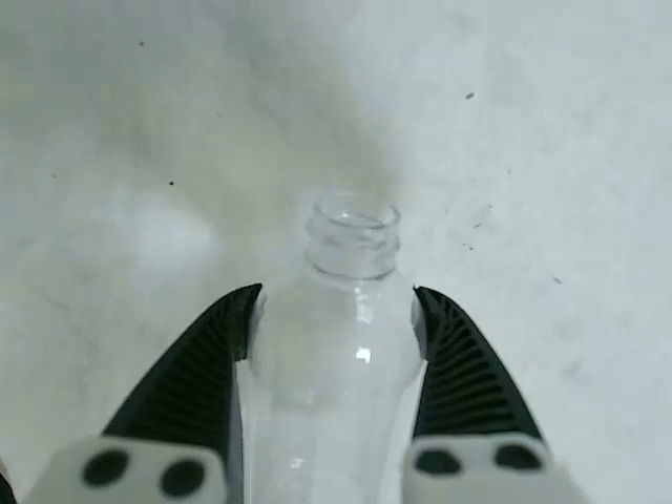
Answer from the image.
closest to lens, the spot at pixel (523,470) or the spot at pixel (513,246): the spot at pixel (523,470)
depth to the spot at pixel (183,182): 5.3in
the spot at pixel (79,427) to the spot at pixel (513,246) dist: 6.5in
